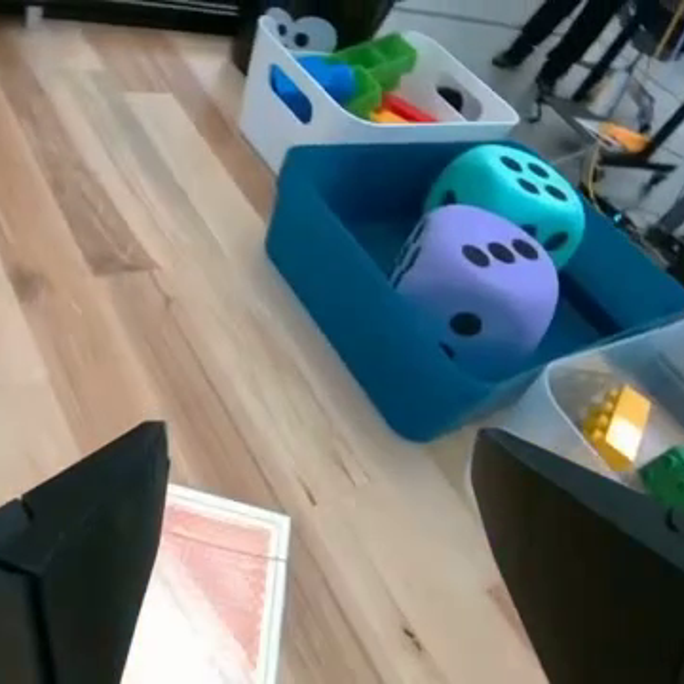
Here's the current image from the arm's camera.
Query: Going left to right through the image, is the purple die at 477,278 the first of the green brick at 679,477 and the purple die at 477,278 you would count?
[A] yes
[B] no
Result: A
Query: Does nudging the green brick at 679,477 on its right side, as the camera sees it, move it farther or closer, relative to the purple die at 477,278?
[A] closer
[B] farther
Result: A
